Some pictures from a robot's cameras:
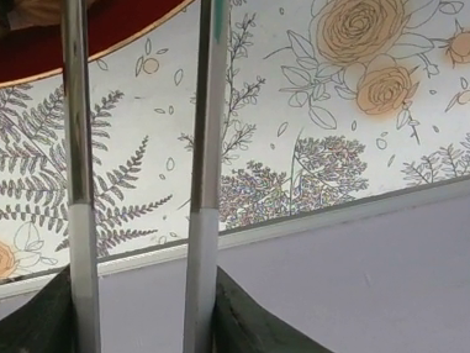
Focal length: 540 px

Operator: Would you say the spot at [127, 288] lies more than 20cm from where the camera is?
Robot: Yes.
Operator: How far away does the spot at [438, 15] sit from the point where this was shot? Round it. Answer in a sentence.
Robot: I'd estimate 25cm.
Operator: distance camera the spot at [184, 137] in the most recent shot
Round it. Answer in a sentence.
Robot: I'd estimate 27cm.
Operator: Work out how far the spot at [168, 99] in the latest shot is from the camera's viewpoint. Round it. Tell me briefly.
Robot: Roughly 25cm from the viewpoint.
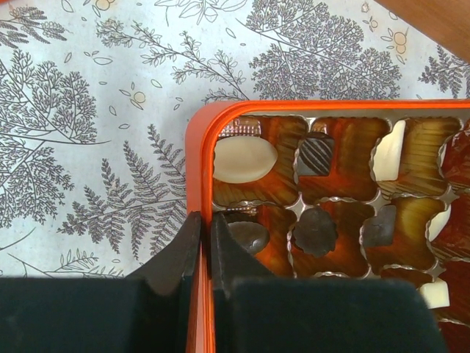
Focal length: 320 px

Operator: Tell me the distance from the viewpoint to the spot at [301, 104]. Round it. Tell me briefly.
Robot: About 13cm from the camera.
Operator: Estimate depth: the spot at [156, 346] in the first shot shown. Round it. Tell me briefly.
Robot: 35cm or so.
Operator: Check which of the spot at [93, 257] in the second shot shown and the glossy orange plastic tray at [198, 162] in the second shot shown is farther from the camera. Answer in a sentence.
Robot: The spot at [93, 257] in the second shot shown is deeper.
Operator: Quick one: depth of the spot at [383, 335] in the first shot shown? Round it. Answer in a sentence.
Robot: It's roughly 34cm from the lens.
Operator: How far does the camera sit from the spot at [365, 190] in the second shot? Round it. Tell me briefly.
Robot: Somewhere near 19cm.
